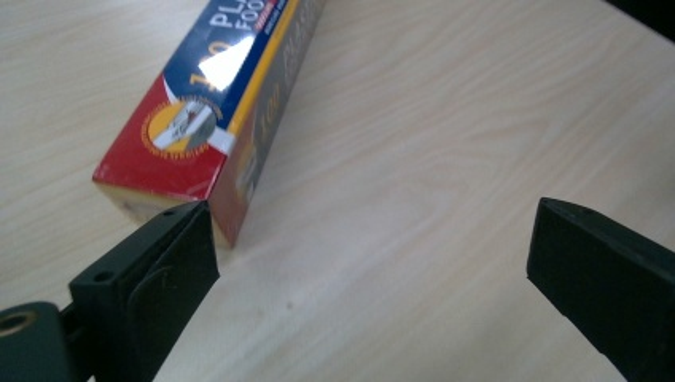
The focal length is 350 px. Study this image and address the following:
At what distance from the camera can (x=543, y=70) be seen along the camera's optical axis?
0.938 ft

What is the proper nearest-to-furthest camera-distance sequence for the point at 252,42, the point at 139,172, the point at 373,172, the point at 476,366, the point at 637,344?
the point at 637,344 < the point at 139,172 < the point at 476,366 < the point at 252,42 < the point at 373,172

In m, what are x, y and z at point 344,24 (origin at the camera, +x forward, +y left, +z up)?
(0.289, -0.006, 0.140)

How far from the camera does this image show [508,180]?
0.226m

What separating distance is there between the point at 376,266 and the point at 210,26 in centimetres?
16.4

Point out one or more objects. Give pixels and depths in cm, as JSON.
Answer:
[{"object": "long food wrap box", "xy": [198, 120], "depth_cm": 15.9}]

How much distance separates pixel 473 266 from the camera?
0.194 m

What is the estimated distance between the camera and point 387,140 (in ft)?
0.763

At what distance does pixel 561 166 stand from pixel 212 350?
0.244 meters

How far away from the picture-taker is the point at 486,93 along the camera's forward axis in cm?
26.5

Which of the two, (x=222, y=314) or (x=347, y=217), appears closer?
(x=222, y=314)

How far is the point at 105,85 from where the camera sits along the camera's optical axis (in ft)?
0.767

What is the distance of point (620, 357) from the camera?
0.069m

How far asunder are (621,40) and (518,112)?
16.2cm

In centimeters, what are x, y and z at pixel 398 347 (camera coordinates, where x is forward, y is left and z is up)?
(17.0, -3.0, -7.7)

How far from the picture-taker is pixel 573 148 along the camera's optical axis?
24.6 centimetres

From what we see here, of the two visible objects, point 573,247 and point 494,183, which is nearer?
point 573,247
